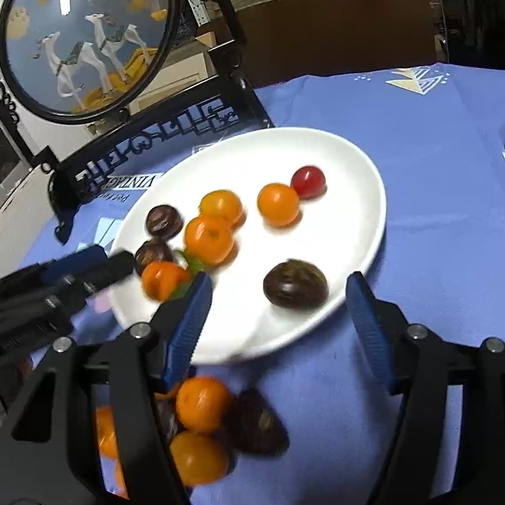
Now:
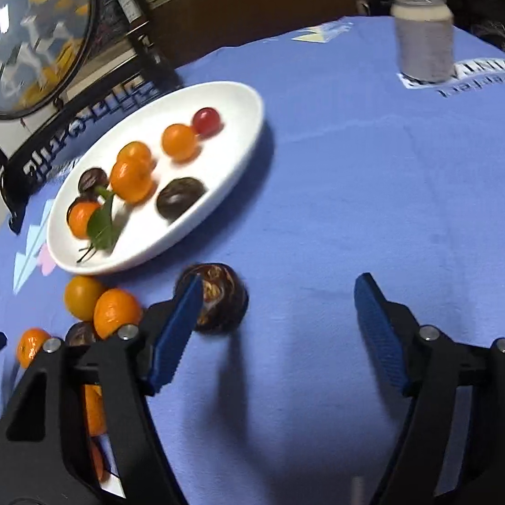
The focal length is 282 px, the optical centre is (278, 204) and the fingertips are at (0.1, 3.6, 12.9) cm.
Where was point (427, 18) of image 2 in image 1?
out of view
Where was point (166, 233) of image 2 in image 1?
[272, 327]
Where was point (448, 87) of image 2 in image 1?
out of view
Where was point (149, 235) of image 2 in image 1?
[245, 319]
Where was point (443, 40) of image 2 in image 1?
out of view
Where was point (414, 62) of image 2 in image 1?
out of view
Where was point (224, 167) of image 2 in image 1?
[335, 250]
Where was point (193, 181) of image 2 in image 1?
[316, 271]
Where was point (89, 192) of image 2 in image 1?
[160, 235]
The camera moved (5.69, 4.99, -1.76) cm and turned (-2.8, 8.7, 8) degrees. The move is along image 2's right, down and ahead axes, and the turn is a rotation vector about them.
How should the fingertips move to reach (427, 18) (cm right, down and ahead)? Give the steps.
In image 1: out of view, so can't triangulate
Estimated depth ≈ 19.1 cm
Right of the camera ≈ 13.9 cm
Down from the camera ≈ -17.2 cm
Offset = (right, down, depth) − fingertips = (13.9, -17.2, 19.1) − (0.1, 3.6, 12.9) = (13.8, -20.8, 6.2) cm
Would closing now pinch that exact spot? no
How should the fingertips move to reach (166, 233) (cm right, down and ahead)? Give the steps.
In image 1: (272, 327)
Lens distortion: too large to triangulate
Estimated depth ≈ 15.9 cm
Right of the camera ≈ -6.7 cm
Down from the camera ≈ 1.7 cm
Offset = (right, down, depth) − fingertips = (-6.7, 1.7, 15.9) − (0.1, 3.6, 12.9) = (-6.8, -1.9, 3.0) cm
Would closing now pinch that exact spot? no
